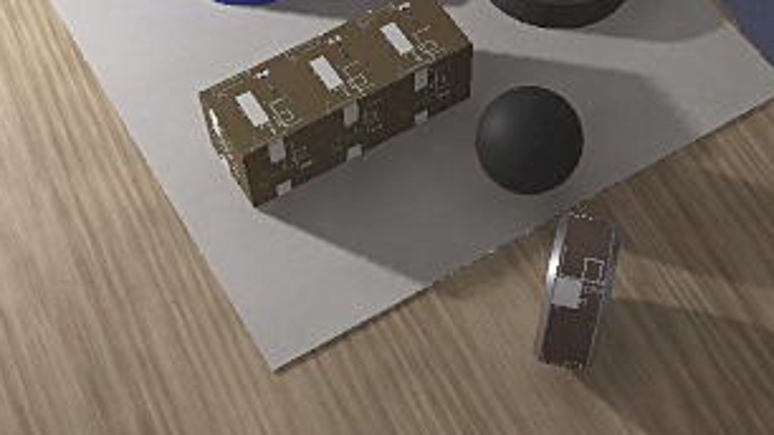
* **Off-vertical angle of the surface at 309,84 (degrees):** 90
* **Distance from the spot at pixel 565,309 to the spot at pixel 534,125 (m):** 0.12
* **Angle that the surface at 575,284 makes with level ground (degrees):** 23
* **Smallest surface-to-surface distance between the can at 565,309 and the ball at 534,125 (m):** 0.03
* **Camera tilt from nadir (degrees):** 31
